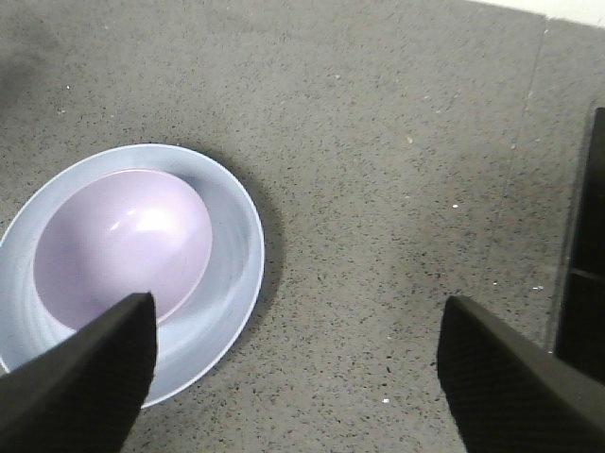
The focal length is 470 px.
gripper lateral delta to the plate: 0.079 meters to the left
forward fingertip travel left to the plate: 0.216 meters
